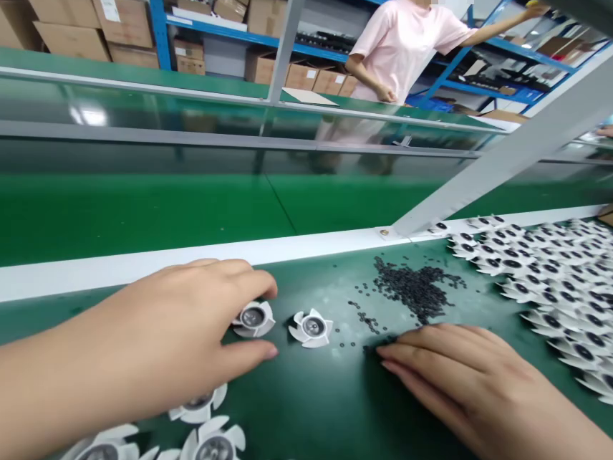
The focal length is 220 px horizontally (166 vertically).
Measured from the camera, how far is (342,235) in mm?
311

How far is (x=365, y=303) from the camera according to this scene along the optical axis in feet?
0.813

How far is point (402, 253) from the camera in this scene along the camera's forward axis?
0.322m

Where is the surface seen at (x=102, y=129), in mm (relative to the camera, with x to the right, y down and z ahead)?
(-616, -402, 571)

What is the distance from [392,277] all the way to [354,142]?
4.567 ft

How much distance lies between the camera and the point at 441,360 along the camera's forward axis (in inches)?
6.80

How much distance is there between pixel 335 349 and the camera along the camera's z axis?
20.6 centimetres

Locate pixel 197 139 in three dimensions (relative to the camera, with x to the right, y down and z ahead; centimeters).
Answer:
(-32.7, -36.0, 60.8)

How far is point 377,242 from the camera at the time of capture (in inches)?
12.53

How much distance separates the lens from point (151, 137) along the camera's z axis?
600 millimetres

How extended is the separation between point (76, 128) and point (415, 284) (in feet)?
3.229

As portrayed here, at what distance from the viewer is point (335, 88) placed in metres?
2.053

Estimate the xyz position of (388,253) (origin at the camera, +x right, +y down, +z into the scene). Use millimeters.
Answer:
(106, 40, 313)

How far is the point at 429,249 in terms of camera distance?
1.133 feet
